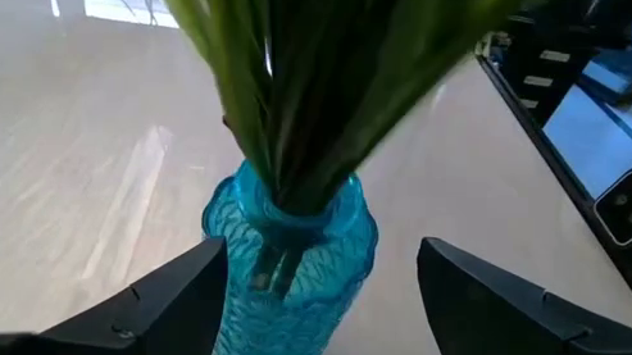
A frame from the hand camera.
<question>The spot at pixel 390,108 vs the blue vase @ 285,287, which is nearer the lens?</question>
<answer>the spot at pixel 390,108</answer>
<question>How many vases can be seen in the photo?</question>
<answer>There is one vase.</answer>
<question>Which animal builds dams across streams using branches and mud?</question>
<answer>The beaver</answer>
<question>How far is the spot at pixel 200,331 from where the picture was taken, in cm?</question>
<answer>around 8.0cm</answer>
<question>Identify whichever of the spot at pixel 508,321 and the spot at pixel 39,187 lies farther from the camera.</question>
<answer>the spot at pixel 39,187</answer>
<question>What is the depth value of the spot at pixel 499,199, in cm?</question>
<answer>around 35.8cm</answer>
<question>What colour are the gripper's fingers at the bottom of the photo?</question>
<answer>The gripper's fingers are black.</answer>
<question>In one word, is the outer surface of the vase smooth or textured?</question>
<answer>Textured</answer>
